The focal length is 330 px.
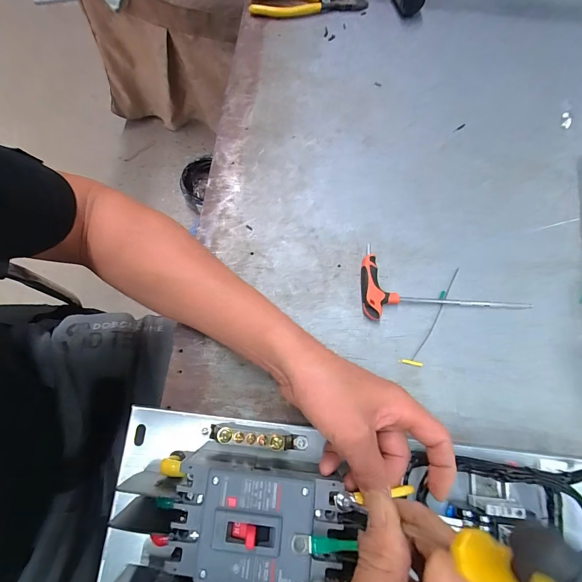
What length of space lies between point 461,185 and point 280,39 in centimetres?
31.4

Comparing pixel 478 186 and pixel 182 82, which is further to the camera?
pixel 182 82

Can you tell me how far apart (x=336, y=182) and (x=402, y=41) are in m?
0.258

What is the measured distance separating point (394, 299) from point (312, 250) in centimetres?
10.7

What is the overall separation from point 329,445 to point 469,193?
346 mm

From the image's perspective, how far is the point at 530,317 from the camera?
37.7 centimetres

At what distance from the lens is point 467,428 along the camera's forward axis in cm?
34.2

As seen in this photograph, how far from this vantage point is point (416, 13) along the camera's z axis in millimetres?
482

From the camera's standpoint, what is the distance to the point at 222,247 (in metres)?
0.378

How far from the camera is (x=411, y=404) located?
26.6 centimetres

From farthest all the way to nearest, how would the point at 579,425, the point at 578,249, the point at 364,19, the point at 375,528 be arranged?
the point at 364,19
the point at 578,249
the point at 579,425
the point at 375,528

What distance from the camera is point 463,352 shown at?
1.195ft

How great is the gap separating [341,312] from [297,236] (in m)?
0.103

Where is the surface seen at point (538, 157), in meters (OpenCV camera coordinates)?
(0.318, -0.173, 0.441)

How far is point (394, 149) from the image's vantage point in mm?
428

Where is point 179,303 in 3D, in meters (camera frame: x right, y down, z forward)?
(-0.100, 0.011, 0.284)

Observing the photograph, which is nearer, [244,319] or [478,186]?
[244,319]

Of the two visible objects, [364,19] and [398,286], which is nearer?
[398,286]

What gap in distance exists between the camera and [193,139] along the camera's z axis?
1097 millimetres

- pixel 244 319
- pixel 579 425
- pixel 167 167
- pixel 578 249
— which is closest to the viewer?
pixel 244 319

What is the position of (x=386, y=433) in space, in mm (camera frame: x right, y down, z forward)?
(80, 120, 282)

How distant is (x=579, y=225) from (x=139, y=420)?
54.3cm

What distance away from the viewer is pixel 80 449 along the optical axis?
368 mm
